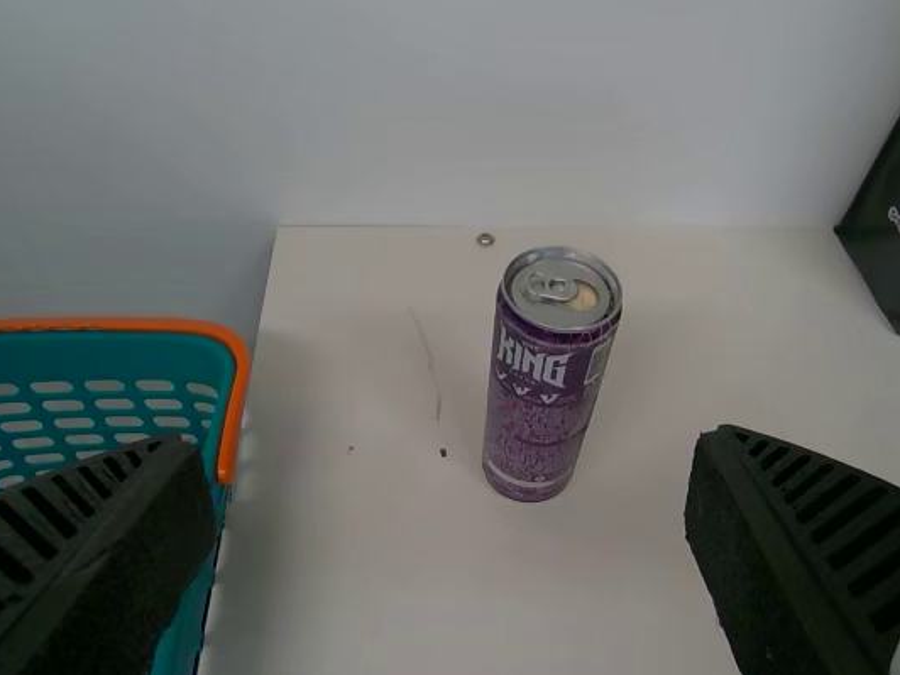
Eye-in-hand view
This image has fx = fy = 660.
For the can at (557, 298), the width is 2 inches.
